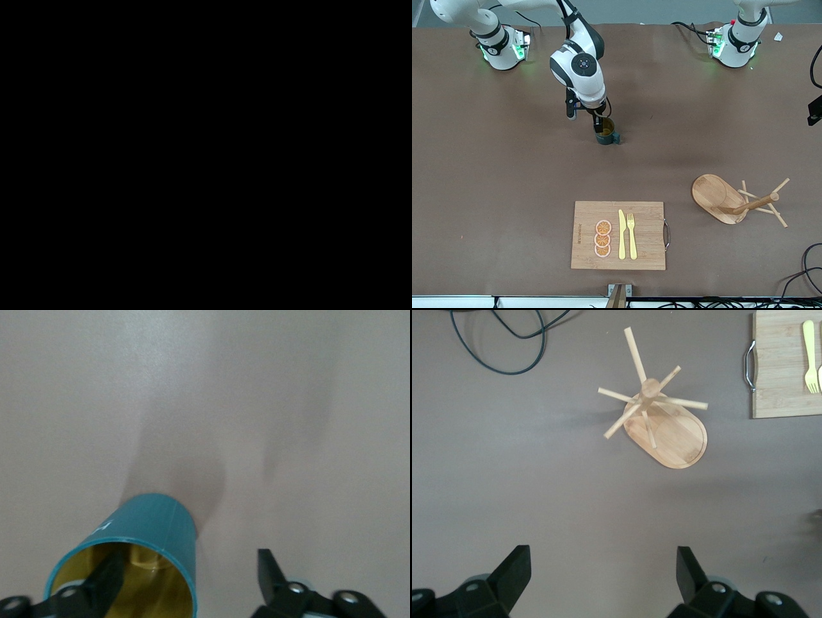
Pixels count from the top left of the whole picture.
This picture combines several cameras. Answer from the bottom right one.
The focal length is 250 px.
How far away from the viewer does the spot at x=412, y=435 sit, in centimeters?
Roughly 62.7 centimeters.

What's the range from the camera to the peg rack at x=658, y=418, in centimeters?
59.5 centimeters.

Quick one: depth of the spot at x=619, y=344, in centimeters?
Somewhere near 58.8 centimeters.

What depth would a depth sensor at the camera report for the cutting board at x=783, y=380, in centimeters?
Its depth is about 56.9 centimeters.

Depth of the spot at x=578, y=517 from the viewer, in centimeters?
The camera is 64.1 centimeters from the spot at x=578, y=517.

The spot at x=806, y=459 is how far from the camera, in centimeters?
Somewhere near 60.4 centimeters.

